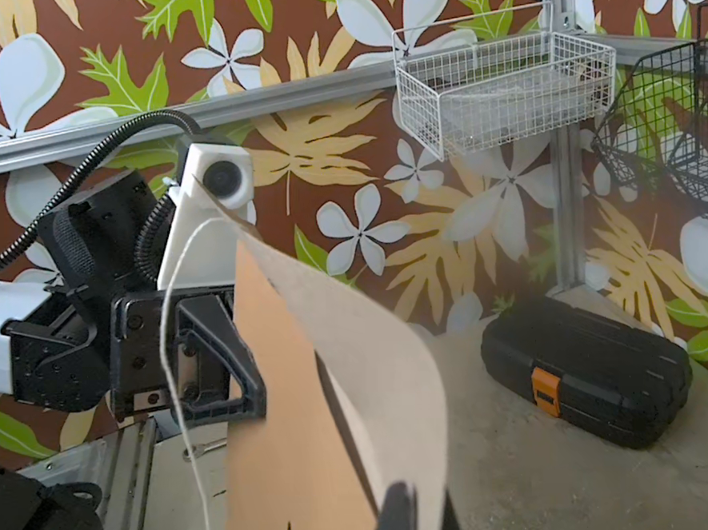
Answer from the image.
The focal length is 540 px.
The scene depth at the black case @ [604, 375] is 645 millimetres.
For the black case @ [604, 375], the width is 142 millimetres.
Judging from the image, the black case @ [604, 375] is about 253 millimetres long.
